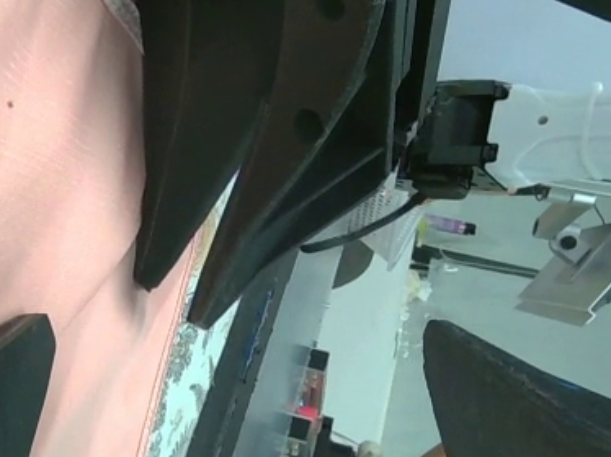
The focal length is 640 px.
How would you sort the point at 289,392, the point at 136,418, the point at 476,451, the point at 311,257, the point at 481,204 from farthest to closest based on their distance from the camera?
1. the point at 481,204
2. the point at 289,392
3. the point at 311,257
4. the point at 136,418
5. the point at 476,451

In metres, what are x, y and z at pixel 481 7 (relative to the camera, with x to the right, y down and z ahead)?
(0.195, -0.248, 0.751)

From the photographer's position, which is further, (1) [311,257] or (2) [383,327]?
(2) [383,327]

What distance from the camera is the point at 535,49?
2.501 feet

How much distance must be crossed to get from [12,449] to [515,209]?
310.8cm

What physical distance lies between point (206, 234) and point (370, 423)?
2.251 metres

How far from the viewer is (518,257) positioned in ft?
9.872

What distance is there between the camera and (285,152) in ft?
0.539

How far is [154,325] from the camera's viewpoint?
226 millimetres

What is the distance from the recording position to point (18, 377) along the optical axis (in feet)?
0.407

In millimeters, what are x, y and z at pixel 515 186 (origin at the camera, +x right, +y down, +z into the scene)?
(155, -30, 495)

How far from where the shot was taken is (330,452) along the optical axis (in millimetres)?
1124

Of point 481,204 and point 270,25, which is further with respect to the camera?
point 481,204

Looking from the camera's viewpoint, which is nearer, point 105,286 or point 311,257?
point 105,286

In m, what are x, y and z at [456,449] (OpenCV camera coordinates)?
(0.030, 0.044, 0.128)

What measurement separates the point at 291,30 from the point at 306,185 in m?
0.058

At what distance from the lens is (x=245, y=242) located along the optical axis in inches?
7.18

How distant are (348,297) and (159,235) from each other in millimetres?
2387

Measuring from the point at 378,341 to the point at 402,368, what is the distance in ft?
1.473

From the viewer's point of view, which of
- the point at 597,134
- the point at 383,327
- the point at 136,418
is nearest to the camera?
the point at 136,418

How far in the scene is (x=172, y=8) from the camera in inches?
6.33

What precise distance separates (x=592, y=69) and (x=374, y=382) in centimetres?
186.7

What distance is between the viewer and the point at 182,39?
16.5 cm
